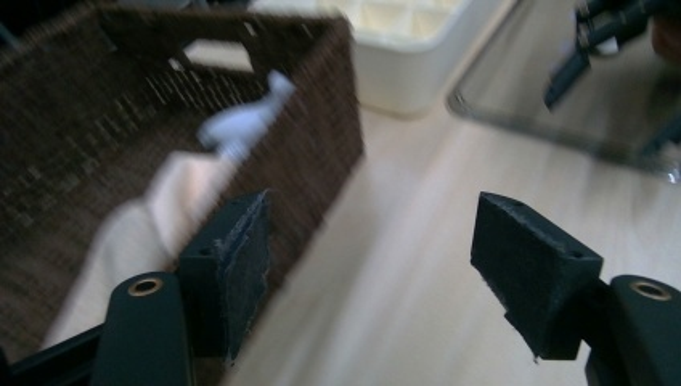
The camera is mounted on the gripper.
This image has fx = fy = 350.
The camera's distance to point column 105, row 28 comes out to 32.2 centimeters.
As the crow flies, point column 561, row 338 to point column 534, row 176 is 22.7 centimeters.
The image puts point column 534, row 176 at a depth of 26.8 centimeters.
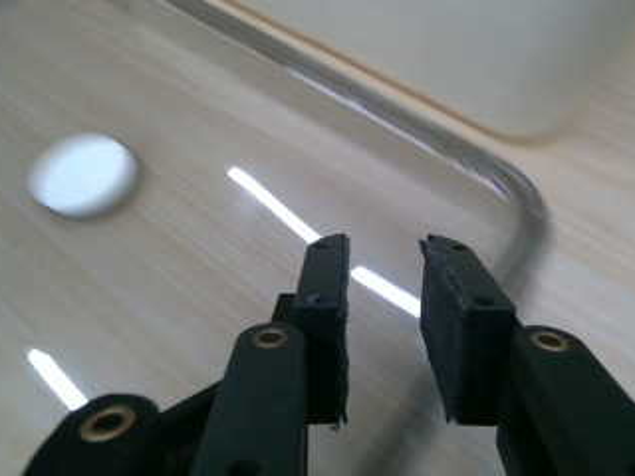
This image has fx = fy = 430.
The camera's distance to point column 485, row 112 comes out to 18.2 centimeters.
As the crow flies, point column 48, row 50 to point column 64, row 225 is 11.9 centimeters.
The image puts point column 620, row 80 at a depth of 18.9 centimeters.
